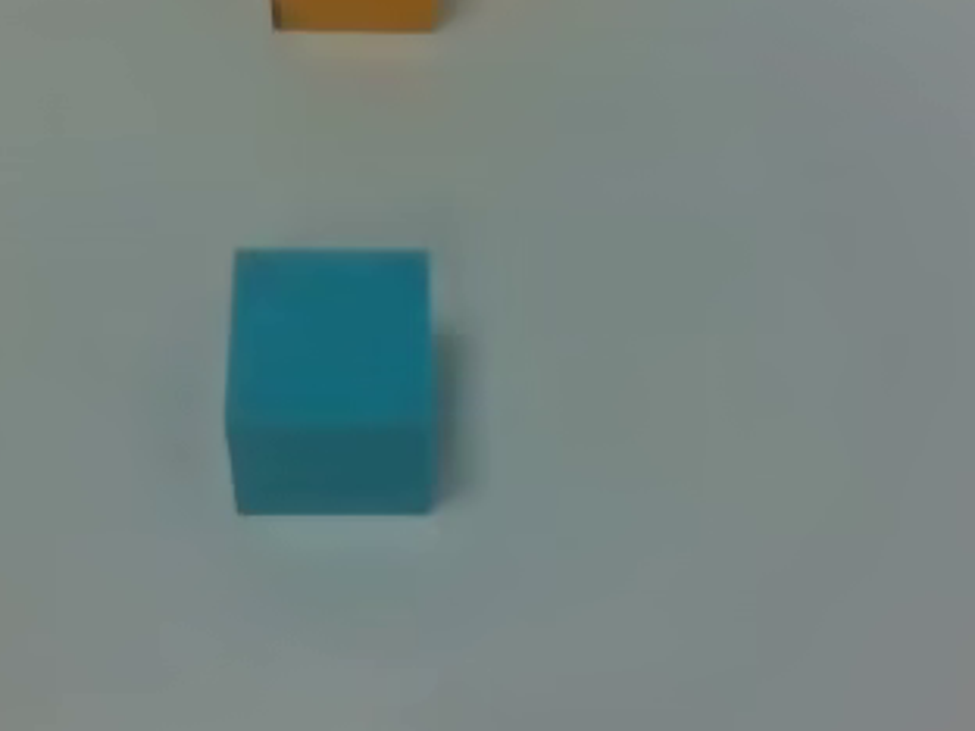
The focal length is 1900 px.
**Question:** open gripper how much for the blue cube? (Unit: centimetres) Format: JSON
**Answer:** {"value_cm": 4.1}

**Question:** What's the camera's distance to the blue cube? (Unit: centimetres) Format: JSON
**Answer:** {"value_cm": 37.5}

